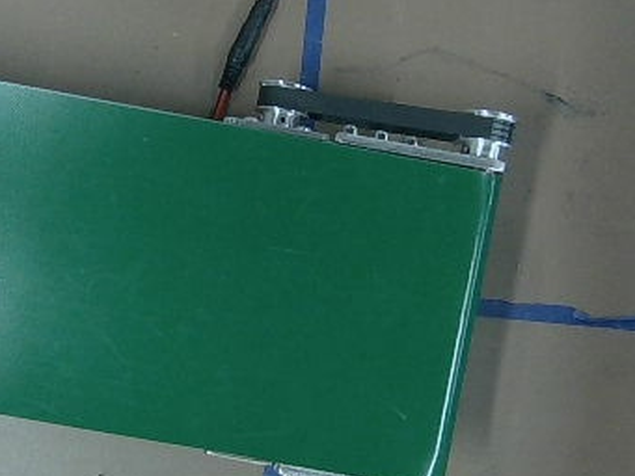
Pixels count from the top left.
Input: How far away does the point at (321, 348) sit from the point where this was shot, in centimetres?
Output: The distance between the lens and the point at (321, 348) is 39.6 cm.
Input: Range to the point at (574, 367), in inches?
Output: The point at (574, 367) appears at a camera distance of 18.7 in.
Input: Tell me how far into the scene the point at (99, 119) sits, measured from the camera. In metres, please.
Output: Seen from the camera, the point at (99, 119) lies at a depth of 0.388 m.
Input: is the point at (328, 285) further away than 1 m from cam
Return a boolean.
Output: False
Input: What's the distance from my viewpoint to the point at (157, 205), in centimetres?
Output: Relative to the camera, the point at (157, 205) sits at a depth of 39.0 cm.
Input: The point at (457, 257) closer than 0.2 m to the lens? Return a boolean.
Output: False
